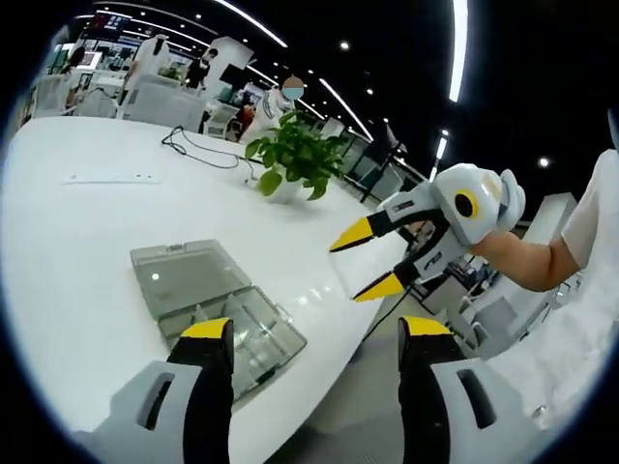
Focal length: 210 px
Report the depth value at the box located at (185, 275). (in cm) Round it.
24cm
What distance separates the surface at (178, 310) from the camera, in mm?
181mm
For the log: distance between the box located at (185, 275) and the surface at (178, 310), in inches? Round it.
3in
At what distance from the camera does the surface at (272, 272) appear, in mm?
404mm
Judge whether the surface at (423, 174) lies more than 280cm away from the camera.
yes
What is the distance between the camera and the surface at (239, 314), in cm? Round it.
26cm
